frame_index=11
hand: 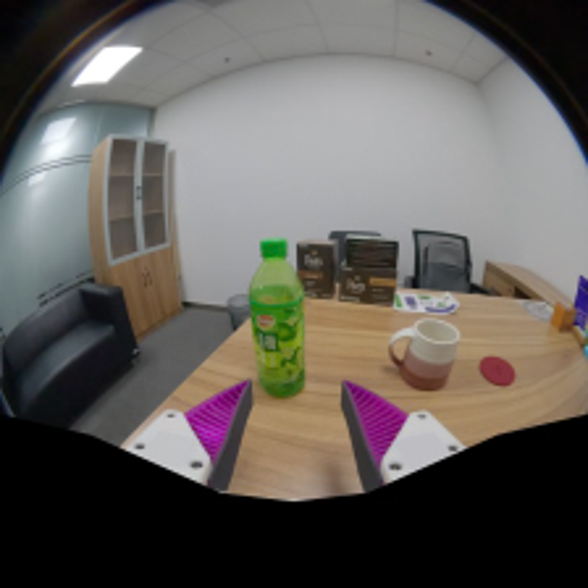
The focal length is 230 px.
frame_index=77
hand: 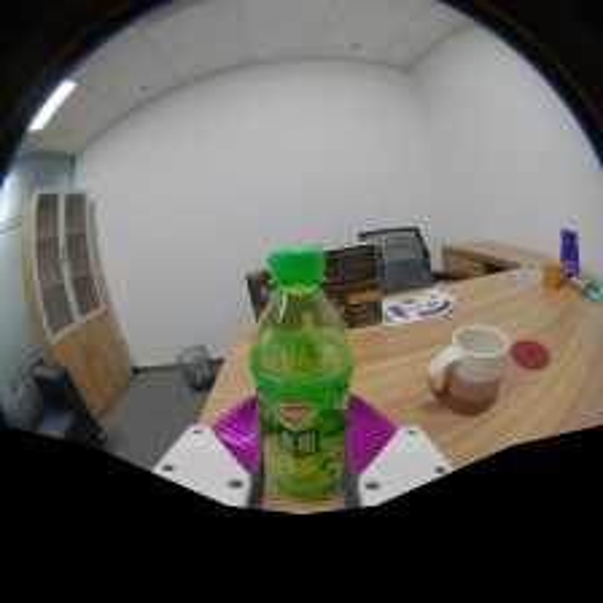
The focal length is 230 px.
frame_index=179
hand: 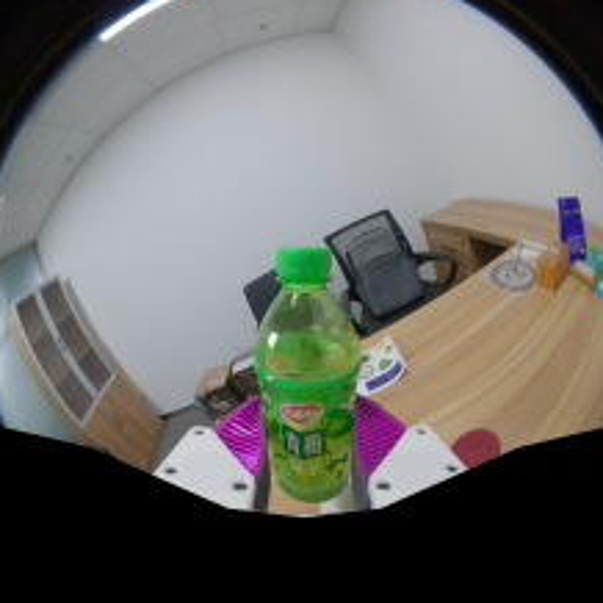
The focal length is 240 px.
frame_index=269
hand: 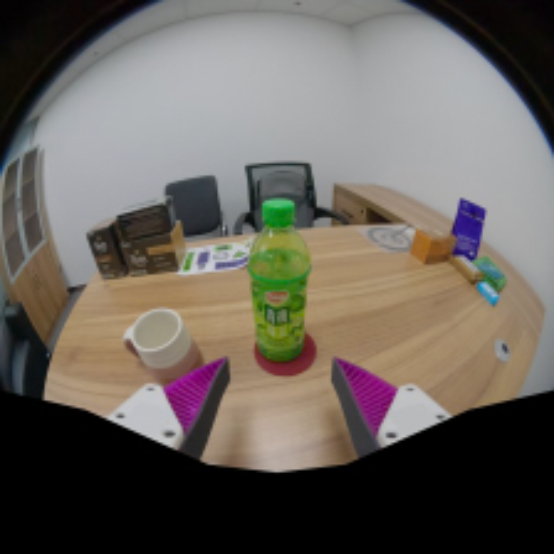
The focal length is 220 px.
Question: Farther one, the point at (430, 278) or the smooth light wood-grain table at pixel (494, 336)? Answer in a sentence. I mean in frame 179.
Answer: Of the two, the point at (430, 278) and the smooth light wood-grain table at pixel (494, 336), the farther is the point at (430, 278).

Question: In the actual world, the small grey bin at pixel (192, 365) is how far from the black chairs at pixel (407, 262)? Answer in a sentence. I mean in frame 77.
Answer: Measured point to point, the small grey bin at pixel (192, 365) and the black chairs at pixel (407, 262) are 5.1 ft apart.

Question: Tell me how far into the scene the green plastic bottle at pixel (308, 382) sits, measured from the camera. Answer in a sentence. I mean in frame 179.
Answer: From where the picture was taken, the green plastic bottle at pixel (308, 382) is about 0.3 ft away.

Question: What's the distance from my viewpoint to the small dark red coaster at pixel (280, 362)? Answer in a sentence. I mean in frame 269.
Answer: The distance from the camera to the small dark red coaster at pixel (280, 362) is 0.9 ft.

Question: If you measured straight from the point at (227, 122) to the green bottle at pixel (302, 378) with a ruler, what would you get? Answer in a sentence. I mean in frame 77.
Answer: The distance from the point at (227, 122) to the green bottle at pixel (302, 378) is 6.3 ft.

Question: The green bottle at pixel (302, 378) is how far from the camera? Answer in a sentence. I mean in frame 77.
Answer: The picture puts the green bottle at pixel (302, 378) at a depth of 0.3 ft.

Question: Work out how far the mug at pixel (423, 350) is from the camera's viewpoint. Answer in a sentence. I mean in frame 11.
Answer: Along the camera's viewing axis, the mug at pixel (423, 350) is 0.8 ft out.

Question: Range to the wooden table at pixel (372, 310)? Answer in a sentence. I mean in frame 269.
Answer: The wooden table at pixel (372, 310) lies at roughly 1.2 ft from the camera.

